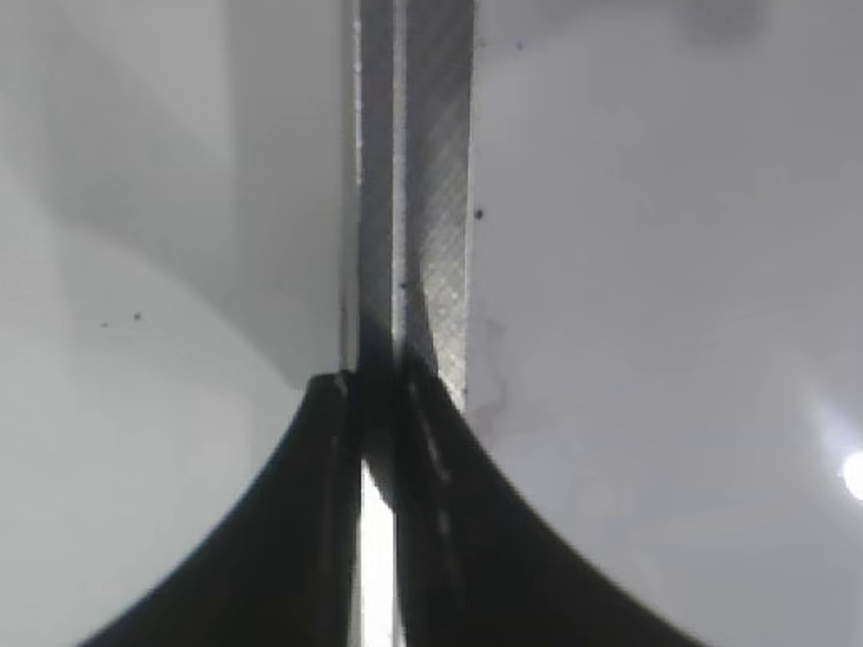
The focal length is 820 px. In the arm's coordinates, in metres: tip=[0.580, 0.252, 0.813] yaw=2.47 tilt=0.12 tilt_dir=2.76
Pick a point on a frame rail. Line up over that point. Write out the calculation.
Frame rail: pixel (415, 99)
Spot straight below the gripper: (366, 400)
Error right in the image ≈ 0.007 m
Error up in the image ≈ 0.051 m
Image right, in the arm's axes = (cos(yaw), sin(yaw)) = (cos(2.47), sin(2.47)) = (-0.783, 0.622)
Image up, in the arm's axes = (-sin(yaw), cos(yaw)) = (-0.622, -0.783)
Move = error right · image right + error up · image up = 0.007 · (-0.783, 0.622) + 0.051 · (-0.622, -0.783) = (-0.037, -0.036) m
Goal = tip + move = (0.580, 0.252) + (-0.037, -0.036) = (0.543, 0.216) m
Length of the move = √((-0.037)² + (-0.036)²) = 0.052 m
Lined up to begin with (within 0.02 m)? 0.052 ≥ 0.02, so no
